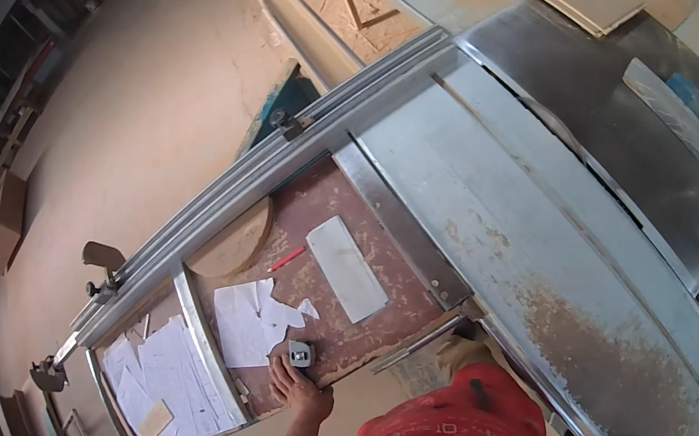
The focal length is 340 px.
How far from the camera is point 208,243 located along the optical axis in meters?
0.857

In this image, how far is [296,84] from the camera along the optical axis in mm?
1389

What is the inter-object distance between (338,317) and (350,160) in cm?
35.8

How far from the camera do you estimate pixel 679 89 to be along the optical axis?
0.511 metres

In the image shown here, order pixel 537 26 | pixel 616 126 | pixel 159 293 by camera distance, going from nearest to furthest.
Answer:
pixel 616 126
pixel 537 26
pixel 159 293

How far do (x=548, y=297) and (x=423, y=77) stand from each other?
1.939ft

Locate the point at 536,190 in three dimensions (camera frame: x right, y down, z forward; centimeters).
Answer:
(39.0, -5.0, 64.0)

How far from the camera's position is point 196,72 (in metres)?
2.400

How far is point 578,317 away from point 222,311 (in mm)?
820

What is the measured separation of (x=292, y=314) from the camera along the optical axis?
0.763m

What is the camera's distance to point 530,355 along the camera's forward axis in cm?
56.6

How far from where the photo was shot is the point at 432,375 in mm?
1376

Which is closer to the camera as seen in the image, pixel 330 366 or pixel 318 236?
pixel 330 366

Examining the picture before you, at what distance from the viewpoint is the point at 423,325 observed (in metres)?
0.669

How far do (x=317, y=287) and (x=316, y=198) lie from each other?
0.214 metres

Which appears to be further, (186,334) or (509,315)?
(186,334)

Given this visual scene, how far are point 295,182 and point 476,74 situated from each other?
21.16 inches

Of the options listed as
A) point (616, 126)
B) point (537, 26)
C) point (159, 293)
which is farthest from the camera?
point (159, 293)

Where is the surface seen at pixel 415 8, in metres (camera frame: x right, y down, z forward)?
(0.190, -0.655, 0.911)

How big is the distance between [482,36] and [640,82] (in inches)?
17.94

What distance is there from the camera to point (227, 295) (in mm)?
836

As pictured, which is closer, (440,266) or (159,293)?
(440,266)

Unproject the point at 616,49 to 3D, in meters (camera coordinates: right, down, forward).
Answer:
(0.730, -0.451, 0.641)
